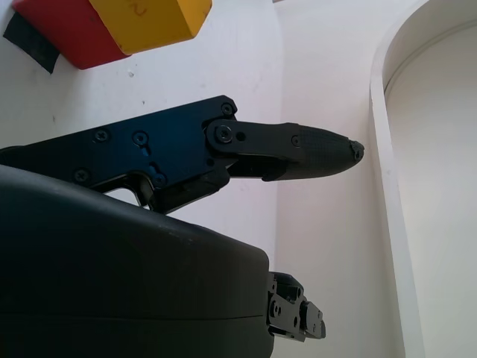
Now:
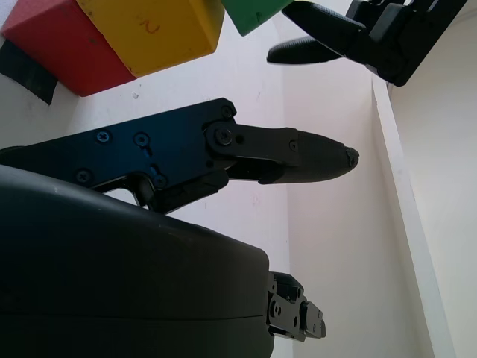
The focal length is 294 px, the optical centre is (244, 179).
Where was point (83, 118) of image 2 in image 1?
[82, 90]
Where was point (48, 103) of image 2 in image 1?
[50, 72]
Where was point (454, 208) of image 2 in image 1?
[440, 211]
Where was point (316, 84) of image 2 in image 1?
[317, 82]
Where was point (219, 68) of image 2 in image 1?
[217, 58]
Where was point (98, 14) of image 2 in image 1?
out of view
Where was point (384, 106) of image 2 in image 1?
[379, 107]
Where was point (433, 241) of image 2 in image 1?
[417, 241]
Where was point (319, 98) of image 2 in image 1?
[319, 96]
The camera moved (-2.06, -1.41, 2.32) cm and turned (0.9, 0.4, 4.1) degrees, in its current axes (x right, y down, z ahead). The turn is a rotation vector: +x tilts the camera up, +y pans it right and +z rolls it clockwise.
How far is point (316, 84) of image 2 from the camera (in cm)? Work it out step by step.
Same point in image 1: (317, 82)
Lens distortion: small
Corrected for the turn = (317, 82) rotated by (-0.9, -0.4, -4.1) degrees = (308, 82)
Shift in x = 308 - 316 = -8 px, too small to triangulate
Estimated depth ≈ 89.9 cm
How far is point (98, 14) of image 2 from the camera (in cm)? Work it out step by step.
Same point in image 1: out of view, so can't triangulate
Estimated depth ≈ 12.9 cm
